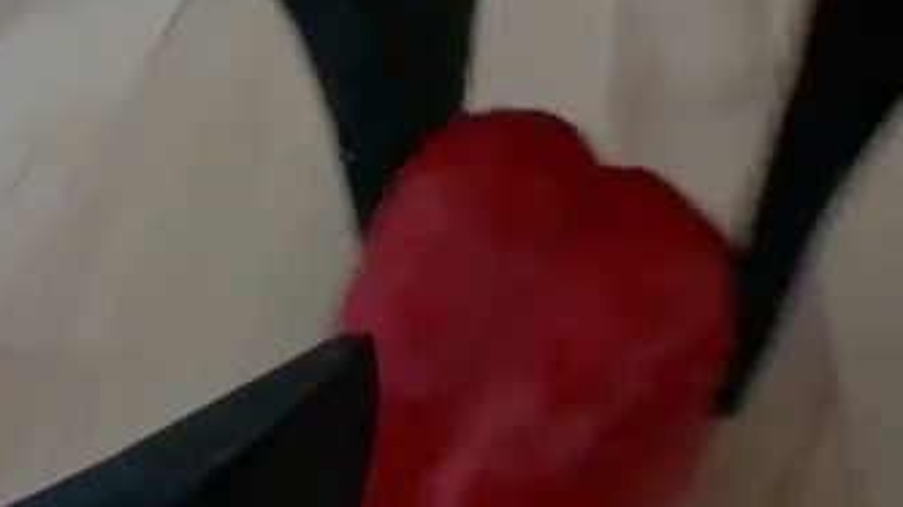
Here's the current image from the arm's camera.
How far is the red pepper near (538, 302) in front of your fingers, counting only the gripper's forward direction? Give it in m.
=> 0.016 m
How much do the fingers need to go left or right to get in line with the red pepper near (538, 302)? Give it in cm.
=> left 1.6 cm
